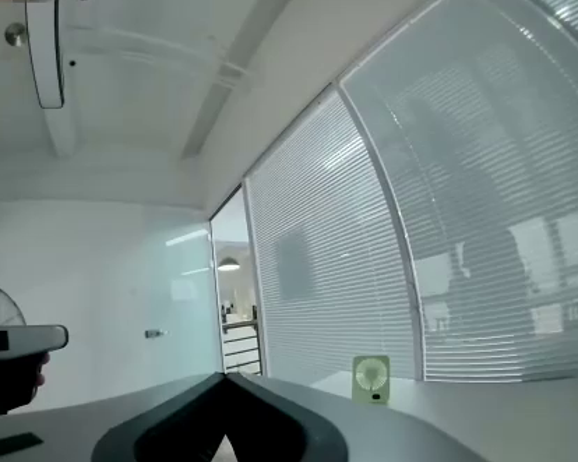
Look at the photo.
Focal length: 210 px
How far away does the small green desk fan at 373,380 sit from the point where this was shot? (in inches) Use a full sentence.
The small green desk fan at 373,380 is at a depth of 23.6 inches.
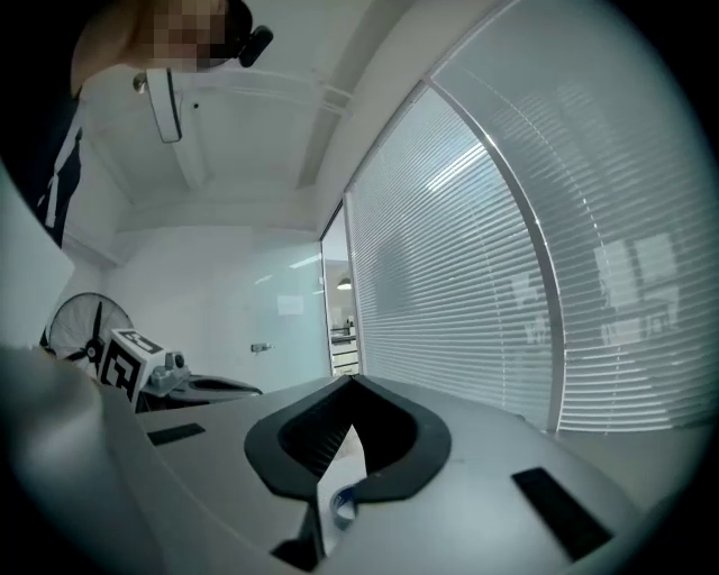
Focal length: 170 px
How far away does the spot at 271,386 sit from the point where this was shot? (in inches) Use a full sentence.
The spot at 271,386 is at a depth of 51.6 inches.
